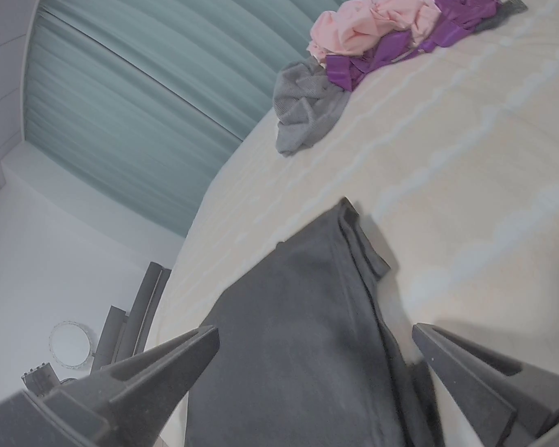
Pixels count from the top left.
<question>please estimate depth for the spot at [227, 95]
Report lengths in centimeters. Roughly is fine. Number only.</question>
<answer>140</answer>
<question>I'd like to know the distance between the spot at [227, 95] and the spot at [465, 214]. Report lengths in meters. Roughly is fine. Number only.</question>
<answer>1.67</answer>
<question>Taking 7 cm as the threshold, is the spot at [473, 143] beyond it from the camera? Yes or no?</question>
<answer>Yes</answer>
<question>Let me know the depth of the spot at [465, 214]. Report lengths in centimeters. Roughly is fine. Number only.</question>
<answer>10</answer>
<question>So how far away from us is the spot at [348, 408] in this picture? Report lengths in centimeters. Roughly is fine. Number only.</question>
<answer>9</answer>
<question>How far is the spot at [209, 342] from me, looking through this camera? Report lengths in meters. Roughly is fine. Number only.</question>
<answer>0.08</answer>
